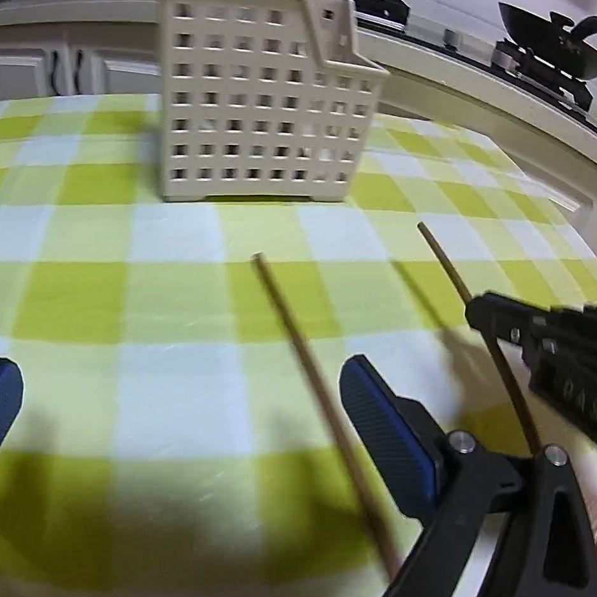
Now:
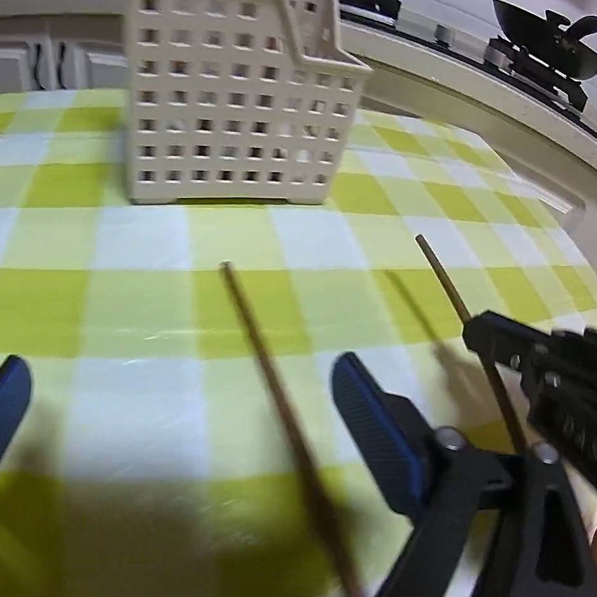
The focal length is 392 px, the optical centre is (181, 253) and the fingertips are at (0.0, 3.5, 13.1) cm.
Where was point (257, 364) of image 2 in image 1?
[291, 347]
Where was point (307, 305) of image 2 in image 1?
[334, 294]
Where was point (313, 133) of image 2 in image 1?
[334, 133]
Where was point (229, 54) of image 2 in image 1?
[258, 58]
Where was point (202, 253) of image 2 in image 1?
[234, 247]
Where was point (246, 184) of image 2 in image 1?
[272, 182]
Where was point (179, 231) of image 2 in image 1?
[210, 227]
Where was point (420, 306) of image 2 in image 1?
[428, 297]
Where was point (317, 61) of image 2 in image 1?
[339, 64]
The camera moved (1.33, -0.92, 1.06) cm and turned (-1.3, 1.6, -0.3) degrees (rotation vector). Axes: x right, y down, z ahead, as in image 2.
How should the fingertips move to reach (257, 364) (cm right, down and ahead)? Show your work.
Match in image 1: (291, 347)
Lens distortion: small
Without the rotation = (291, 347) rotated by (1.3, -1.6, 0.3) degrees = (278, 338)
Parallax in y = 338 − 364 = -26 px
Pixels from centre = 338 − 253 = 85 px
Depth = (focal length × move down − pixels from centre × move ahead) / parallax = (392 × (-0.92) − 85 × 1.06) / (-26) = (-360.64 − 90.1) / (-26) = -450.74 / (-26) = 17.3 cm
Right of the camera ≈ 3.5 cm
Down from the camera ≈ 5.1 cm
Offset = (right, down, depth) − fingertips = (3.5, 5.1, 17.3) − (0.0, 3.5, 13.1) = (3.5, 1.6, 4.2) cm
Between the fingers? no
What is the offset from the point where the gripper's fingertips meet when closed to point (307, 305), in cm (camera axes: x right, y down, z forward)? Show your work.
Match in image 1: (334, 294)
Lens distortion: small
Without the rotation = (334, 294) rotated by (1.3, -1.6, 0.3) degrees = (321, 285)
Parallax in y = 285 − 305 = -20 px
Pixels from centre = 285 − 253 = 32 px
Depth = (focal length × move down − pixels from centre × move ahead) / parallax = (392 × (-0.92) − 32 × 1.06) / (-20) = (-360.64 − 33.92) / (-20) = -394.56 / (-20) = 19.7 cm
Right of the camera ≈ 6.6 cm
Down from the camera ≈ 2.8 cm
Offset = (right, down, depth) − fingertips = (6.6, 2.8, 19.7) − (0.0, 3.5, 13.1) = (6.6, -0.7, 6.6) cm
Between the fingers? no
